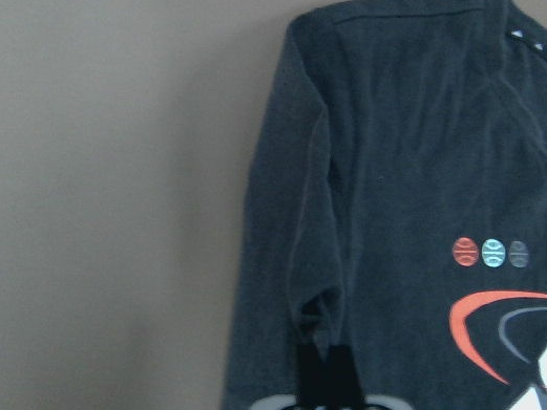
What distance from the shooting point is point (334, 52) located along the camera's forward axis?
0.287 meters

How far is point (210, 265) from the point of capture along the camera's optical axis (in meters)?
0.244

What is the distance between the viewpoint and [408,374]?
0.290 m

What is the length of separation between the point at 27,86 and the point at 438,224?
241 millimetres

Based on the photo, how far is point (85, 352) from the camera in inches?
8.66

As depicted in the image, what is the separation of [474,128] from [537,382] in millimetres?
174

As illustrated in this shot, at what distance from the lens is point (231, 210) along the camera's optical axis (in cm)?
25.0

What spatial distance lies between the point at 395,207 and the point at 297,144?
88 millimetres

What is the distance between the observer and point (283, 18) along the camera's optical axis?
10.74 inches

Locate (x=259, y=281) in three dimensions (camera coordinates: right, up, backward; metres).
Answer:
(-0.006, -0.035, -0.226)

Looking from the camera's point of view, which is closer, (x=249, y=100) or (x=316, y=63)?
(x=249, y=100)

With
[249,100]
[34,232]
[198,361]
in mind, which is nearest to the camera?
[34,232]

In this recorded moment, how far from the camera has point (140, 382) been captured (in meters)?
0.227

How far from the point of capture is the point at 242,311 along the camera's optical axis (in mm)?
226

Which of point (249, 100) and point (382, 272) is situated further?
point (382, 272)

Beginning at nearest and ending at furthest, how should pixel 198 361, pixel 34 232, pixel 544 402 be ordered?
1. pixel 34 232
2. pixel 198 361
3. pixel 544 402

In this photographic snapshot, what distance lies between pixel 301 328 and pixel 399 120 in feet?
0.574

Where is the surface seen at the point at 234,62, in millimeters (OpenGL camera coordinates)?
(-21, 76, -259)

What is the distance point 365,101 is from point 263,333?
0.153 m

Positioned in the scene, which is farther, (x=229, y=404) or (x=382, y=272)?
(x=382, y=272)

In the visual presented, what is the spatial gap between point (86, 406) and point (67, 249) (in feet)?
0.229

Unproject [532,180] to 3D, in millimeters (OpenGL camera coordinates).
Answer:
(181, 17, -333)

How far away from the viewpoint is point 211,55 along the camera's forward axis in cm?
25.4
